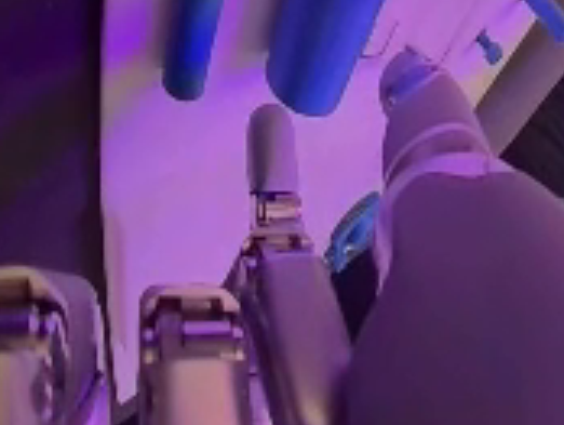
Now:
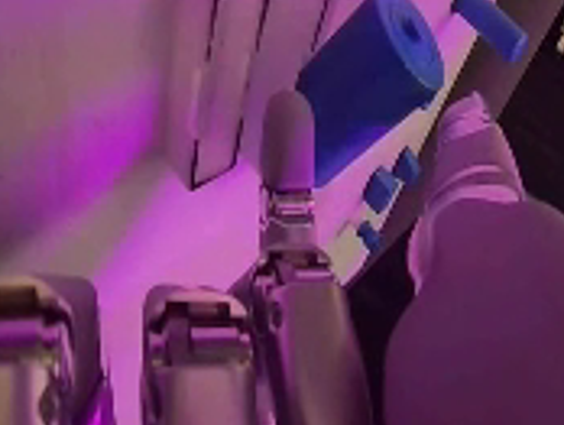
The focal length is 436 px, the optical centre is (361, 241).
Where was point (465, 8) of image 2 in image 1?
out of view
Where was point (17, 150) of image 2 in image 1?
out of view
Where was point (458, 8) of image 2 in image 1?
out of view
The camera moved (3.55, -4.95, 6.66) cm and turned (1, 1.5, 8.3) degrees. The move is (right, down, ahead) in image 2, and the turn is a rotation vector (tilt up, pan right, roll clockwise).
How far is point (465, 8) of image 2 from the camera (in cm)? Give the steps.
Match in image 1: out of view, so can't triangulate
Depth ≈ 21.8 cm
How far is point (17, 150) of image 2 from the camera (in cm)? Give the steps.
Match in image 1: out of view, so can't triangulate
Depth ≈ 8.0 cm
